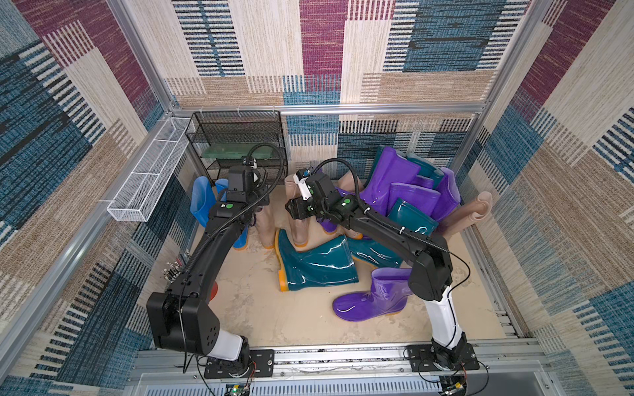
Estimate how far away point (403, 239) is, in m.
0.544
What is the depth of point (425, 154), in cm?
117.0
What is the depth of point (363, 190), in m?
0.892
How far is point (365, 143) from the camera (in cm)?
111.6
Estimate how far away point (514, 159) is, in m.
0.850
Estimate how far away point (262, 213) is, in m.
0.793
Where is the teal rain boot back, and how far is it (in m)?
(426, 168), 0.925 m
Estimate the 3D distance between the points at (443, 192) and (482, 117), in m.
0.401
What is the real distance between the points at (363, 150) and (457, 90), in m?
0.421
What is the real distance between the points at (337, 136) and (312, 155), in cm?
14.8
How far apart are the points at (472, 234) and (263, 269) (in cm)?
89.4
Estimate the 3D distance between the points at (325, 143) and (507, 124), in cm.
67.4
